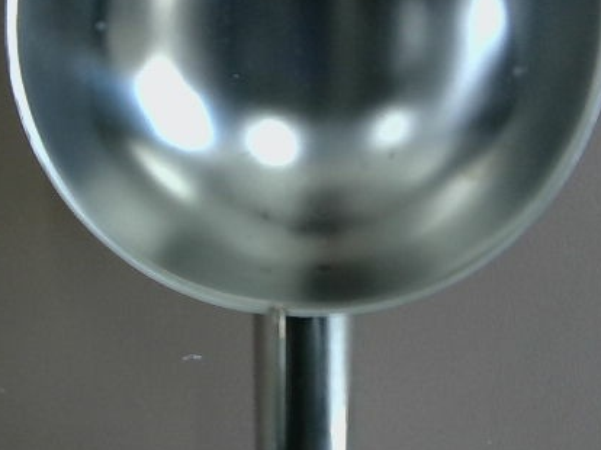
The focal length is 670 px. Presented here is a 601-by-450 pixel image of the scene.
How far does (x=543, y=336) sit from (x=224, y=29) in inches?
5.44

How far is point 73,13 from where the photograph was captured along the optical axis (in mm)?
127

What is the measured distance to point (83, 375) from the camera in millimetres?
204

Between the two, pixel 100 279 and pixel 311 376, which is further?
pixel 100 279

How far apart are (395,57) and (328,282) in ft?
0.154

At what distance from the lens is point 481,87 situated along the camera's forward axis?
13.5cm

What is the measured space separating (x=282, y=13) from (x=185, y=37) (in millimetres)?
20

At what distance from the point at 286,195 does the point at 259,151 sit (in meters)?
0.010

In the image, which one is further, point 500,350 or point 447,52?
point 500,350

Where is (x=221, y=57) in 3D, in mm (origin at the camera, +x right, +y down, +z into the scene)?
(-16, -34, 132)

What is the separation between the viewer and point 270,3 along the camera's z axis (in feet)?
0.431

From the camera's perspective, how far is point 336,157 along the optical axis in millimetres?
132

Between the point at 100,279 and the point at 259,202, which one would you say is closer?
the point at 259,202

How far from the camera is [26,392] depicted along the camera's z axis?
20.5cm

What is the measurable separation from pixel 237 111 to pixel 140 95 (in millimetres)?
20

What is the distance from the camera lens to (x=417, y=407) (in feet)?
0.710

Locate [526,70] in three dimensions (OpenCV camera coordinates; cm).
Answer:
(4.5, -3.1, 13.7)

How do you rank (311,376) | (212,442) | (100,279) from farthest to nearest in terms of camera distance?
1. (212,442)
2. (100,279)
3. (311,376)

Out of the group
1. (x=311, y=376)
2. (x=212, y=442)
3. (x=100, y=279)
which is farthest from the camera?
(x=212, y=442)

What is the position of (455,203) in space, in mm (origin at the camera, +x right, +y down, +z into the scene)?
(30, -4, 133)

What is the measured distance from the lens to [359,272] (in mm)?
125

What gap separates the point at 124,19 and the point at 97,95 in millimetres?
16

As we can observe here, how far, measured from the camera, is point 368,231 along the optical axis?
0.424ft
